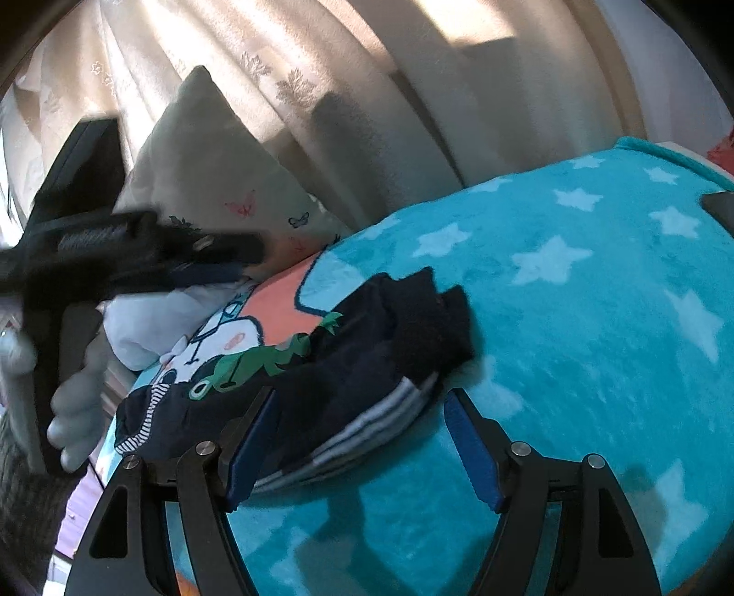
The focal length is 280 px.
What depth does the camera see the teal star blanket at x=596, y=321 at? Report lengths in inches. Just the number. 4.3
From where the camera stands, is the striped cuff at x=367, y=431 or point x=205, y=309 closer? striped cuff at x=367, y=431
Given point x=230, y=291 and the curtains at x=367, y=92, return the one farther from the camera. point x=230, y=291
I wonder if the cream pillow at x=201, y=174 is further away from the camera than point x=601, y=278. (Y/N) Y
